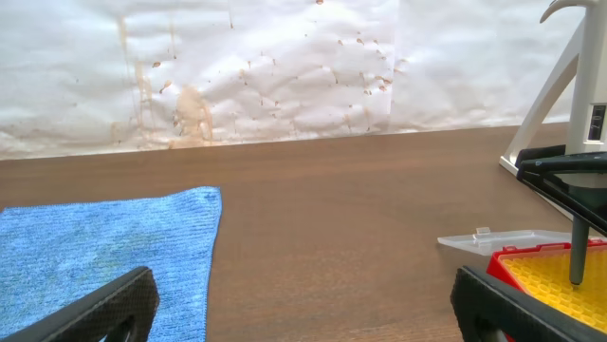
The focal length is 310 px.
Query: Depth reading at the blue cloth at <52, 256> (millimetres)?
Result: The camera is 345 mm from the blue cloth at <52, 256>.
